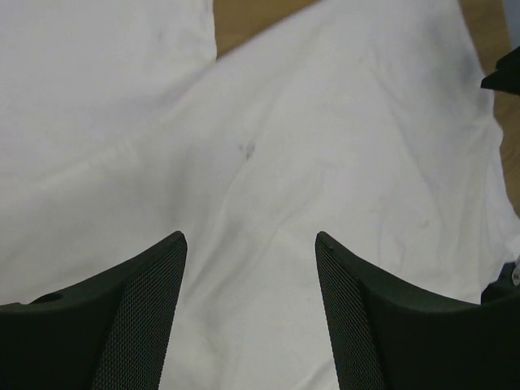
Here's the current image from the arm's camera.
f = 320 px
Work out how far left or right the cloth @ (347, 125) is from the claw. Roughly is fine.
0.09m to the right
How far does the TCP still need to travel forward to reach the level of the cloth @ (347, 125)? Roughly is fine.
0.19m
